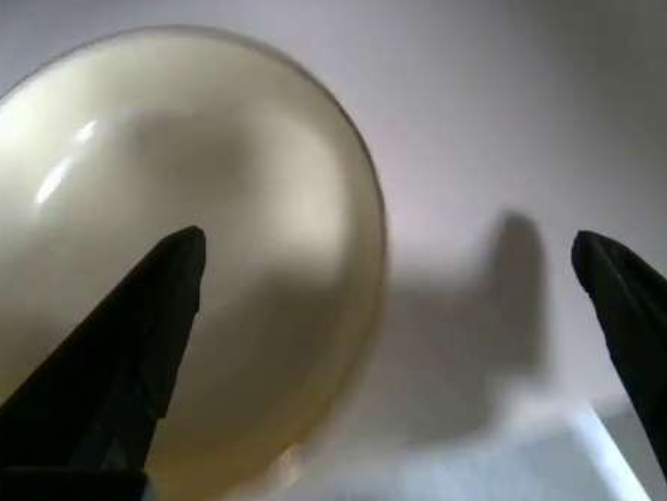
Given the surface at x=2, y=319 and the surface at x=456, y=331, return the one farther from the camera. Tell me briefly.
I think the surface at x=2, y=319.
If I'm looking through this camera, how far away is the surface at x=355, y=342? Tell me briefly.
Its depth is about 16.3 centimeters.
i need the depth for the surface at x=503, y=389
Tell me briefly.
The depth is 14.5 centimeters.
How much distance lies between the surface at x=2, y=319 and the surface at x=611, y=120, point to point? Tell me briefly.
Estimated: 22.0 centimeters.
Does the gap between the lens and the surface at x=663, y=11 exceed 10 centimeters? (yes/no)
Yes
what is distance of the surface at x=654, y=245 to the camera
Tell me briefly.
That's 14.5 centimeters.
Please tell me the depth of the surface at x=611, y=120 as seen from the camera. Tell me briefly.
Close to 15.8 centimeters.
